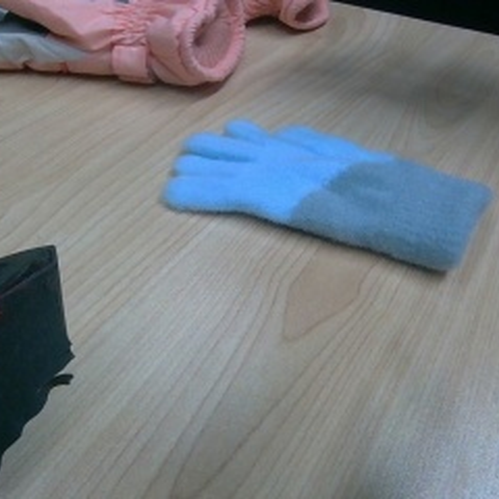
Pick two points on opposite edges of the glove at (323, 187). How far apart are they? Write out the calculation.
Physical size ≈ 12.9 cm
Endpoints: (184, 154), (477, 224)
Apparent size = sqrt((477 - 184)^2 + (224 - 154)^2) = 301 px
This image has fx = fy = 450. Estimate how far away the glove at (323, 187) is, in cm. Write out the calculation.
Depth = focal length * physical size / apparent size = 450 * 12.9 / 301 = 19.3 cm
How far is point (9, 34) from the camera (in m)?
0.27
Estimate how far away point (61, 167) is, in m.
0.21
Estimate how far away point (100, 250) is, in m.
0.17
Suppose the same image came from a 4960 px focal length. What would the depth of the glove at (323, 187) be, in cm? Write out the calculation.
Depth = focal length * physical size / apparent size = 4960 * 12.9 / 301 = 212.6 cm
